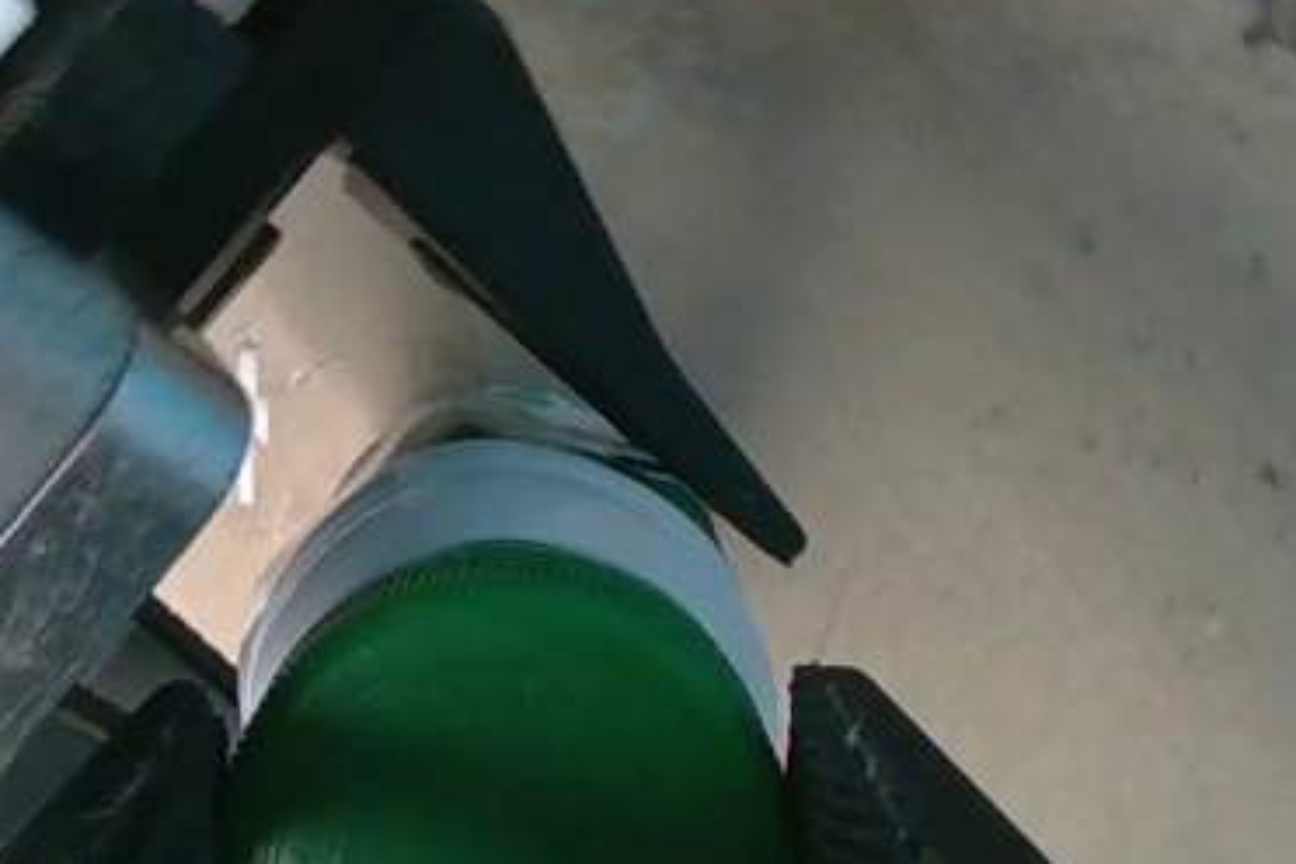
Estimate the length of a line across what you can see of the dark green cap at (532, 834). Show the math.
Physical size ≈ 3.4 cm
Edges: (228, 834), (785, 834)
Size in pixels = 785 - 228 = 557 px
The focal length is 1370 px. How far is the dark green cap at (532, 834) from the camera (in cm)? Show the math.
Depth = focal length × physical size / size in pixels = 1370 × 3.4 / 557 = 8.4 cm
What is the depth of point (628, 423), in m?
0.151
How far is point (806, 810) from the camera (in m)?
0.088
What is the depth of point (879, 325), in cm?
29.1
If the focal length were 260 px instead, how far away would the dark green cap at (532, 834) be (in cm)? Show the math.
Depth = focal length × physical size / size in pixels = 260 × 3.4 / 557 = 1.6 cm
